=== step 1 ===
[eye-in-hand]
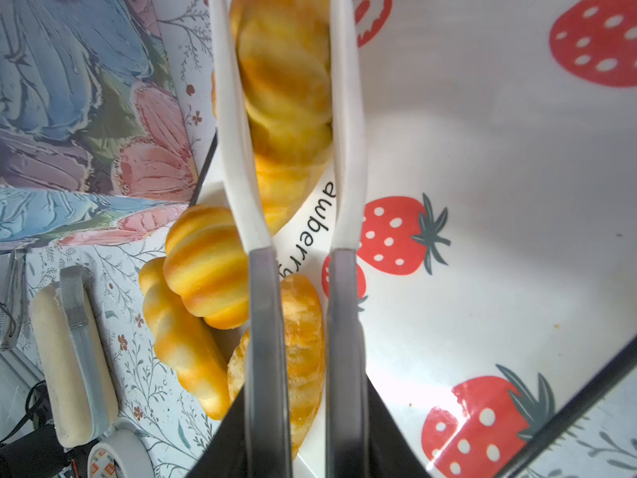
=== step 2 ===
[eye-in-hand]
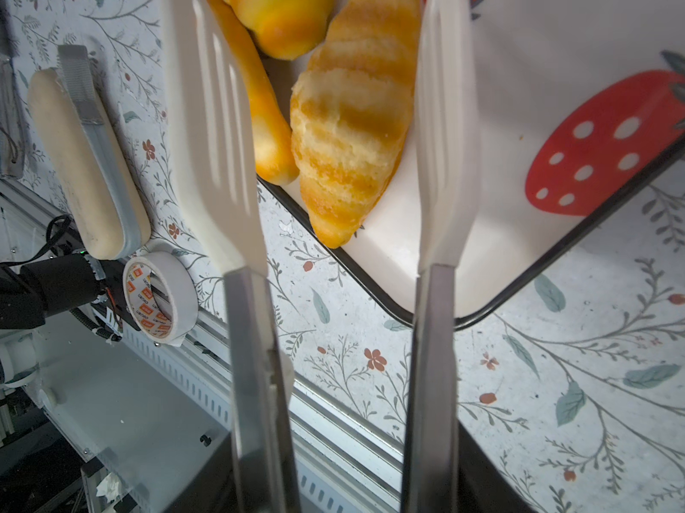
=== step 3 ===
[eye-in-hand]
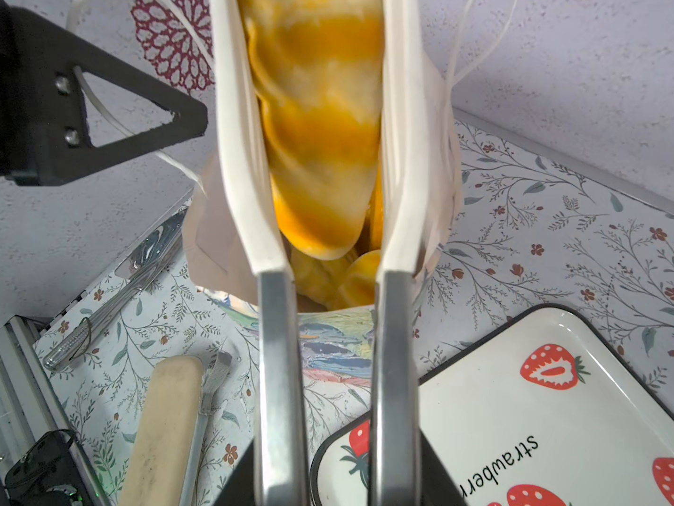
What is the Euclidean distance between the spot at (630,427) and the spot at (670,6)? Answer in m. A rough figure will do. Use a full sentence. Taking depth into account, the spot at (630,427) and the spot at (670,6) are 0.41 m apart.
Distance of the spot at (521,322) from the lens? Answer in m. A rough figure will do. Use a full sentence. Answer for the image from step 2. The distance from the camera to the spot at (521,322) comes out to 0.17 m.
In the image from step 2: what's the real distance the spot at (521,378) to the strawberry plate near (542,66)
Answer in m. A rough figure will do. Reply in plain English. Straight-line distance, the spot at (521,378) to the strawberry plate near (542,66): 0.16 m.
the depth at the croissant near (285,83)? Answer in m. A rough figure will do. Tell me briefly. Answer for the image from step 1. The croissant near (285,83) is at a depth of 0.10 m.
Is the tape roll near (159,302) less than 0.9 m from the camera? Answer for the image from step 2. yes
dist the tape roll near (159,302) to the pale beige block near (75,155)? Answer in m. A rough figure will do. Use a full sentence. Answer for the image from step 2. The distance from the tape roll near (159,302) to the pale beige block near (75,155) is 0.16 m.
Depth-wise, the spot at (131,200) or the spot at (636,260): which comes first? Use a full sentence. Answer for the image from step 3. From the camera's viewpoint, the closer of the spot at (131,200) and the spot at (636,260) is the spot at (636,260).
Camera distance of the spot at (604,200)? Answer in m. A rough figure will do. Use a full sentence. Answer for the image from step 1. The distance between the lens and the spot at (604,200) is 0.13 m.
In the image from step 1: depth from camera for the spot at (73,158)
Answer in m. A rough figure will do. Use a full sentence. Measured from the camera, the spot at (73,158) is 0.15 m away.
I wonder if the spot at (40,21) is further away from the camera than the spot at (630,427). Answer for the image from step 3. no
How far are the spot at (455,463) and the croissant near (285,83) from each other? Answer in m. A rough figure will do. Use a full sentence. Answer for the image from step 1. Taking depth into account, the spot at (455,463) and the croissant near (285,83) are 0.21 m apart.
